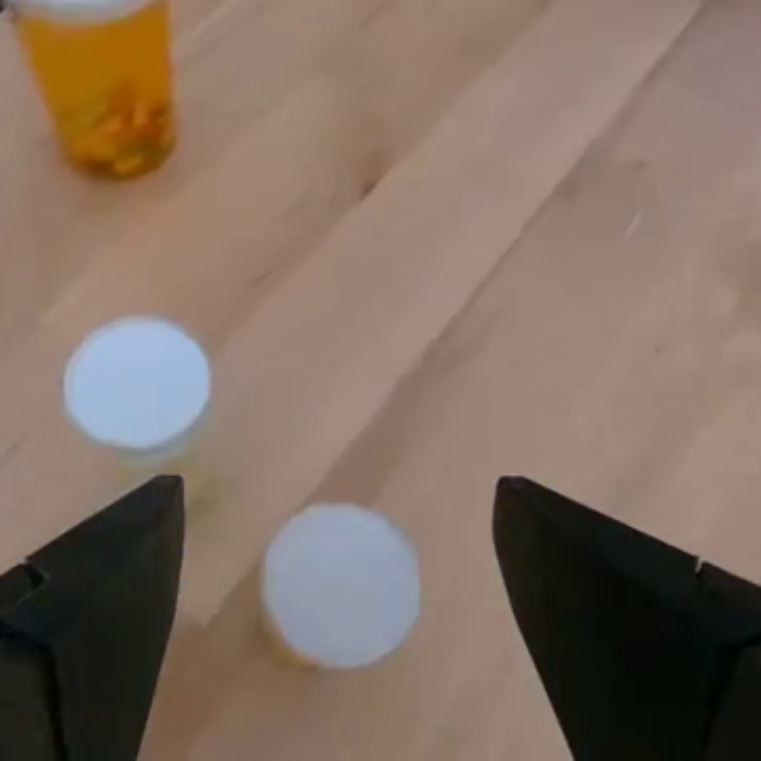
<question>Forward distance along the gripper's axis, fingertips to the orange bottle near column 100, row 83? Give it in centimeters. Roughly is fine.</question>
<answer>About 11cm.</answer>
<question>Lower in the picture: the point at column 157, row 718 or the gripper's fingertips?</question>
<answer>The point at column 157, row 718.</answer>
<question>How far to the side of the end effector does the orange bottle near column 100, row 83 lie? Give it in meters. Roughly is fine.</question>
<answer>Left by 0.06m.</answer>
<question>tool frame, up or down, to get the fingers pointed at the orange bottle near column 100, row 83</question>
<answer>Up.</answer>
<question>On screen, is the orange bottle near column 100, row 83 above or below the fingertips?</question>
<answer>Above.</answer>
